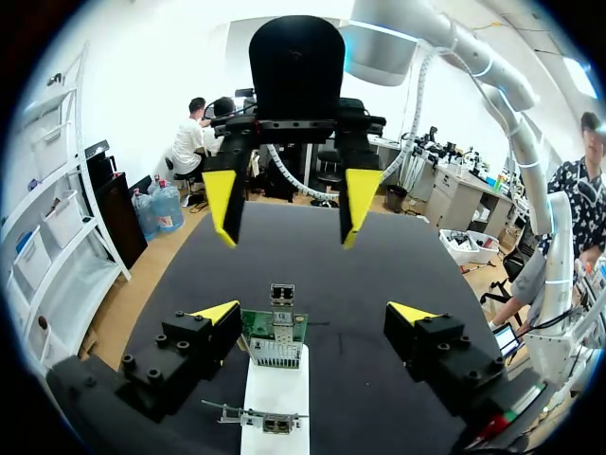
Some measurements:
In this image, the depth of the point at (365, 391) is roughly 19.9 centimetres.
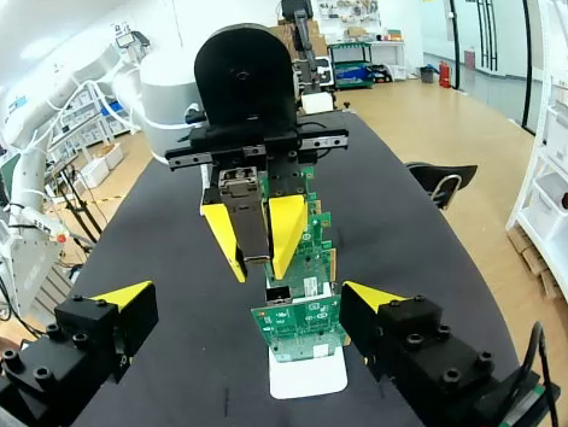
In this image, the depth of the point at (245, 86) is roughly 16.3 centimetres.
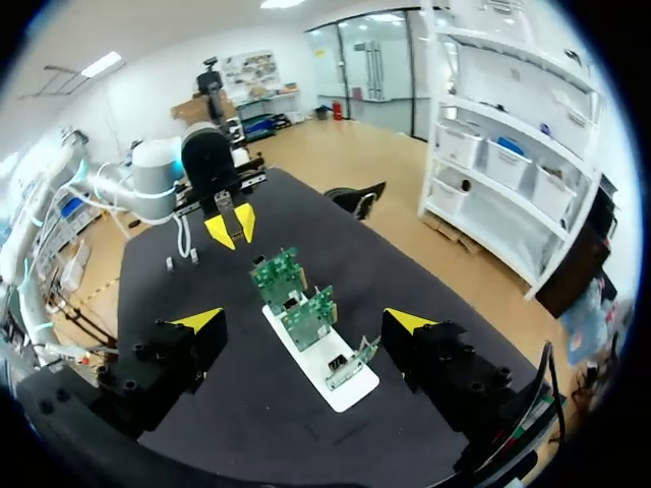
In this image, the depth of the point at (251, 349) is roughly 31.5 centimetres.
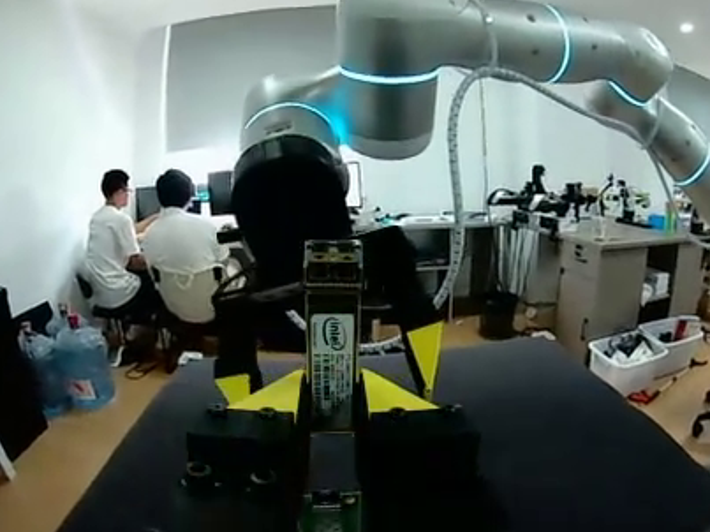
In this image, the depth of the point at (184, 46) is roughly 255.8 centimetres.
